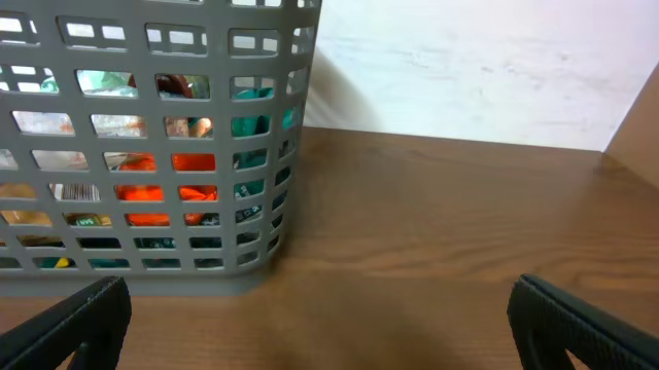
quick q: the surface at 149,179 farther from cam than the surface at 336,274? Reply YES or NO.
NO.

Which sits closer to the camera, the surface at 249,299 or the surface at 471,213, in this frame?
surface at 249,299

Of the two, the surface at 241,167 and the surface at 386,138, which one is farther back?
surface at 386,138

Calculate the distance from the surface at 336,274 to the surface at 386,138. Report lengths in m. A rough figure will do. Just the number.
0.34

